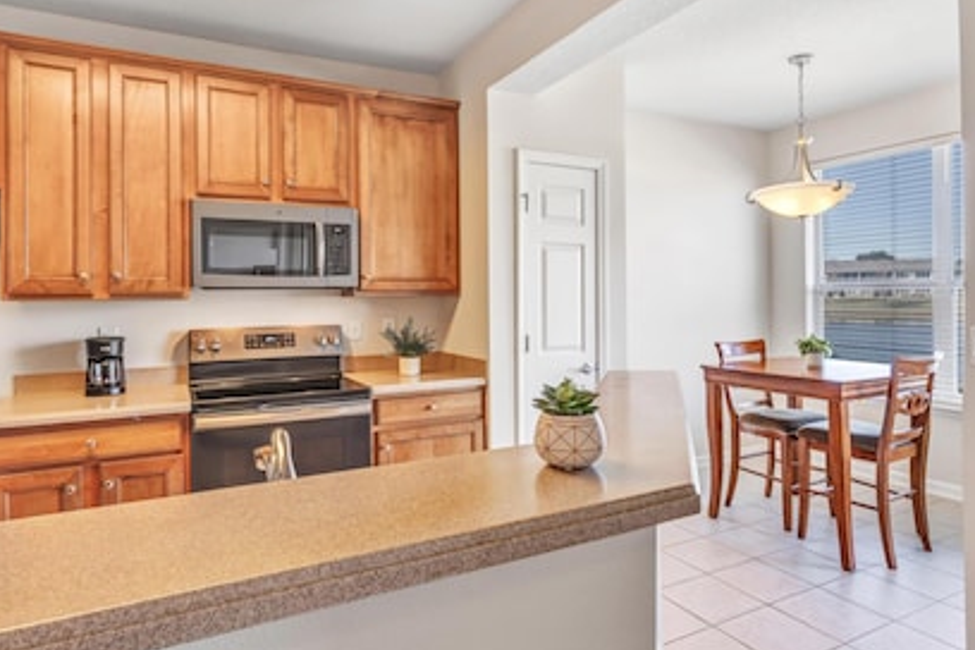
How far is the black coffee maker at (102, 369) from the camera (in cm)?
279.5
